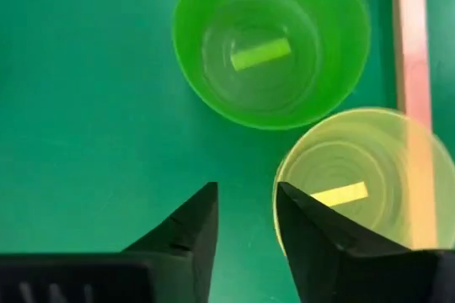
Please state the horizontal and vertical adjustment that aligns the gripper's axis with the green bowl at (271, 55). Measure in cm.
Answer:
2.3 centimetres right, then 5.1 centimetres up
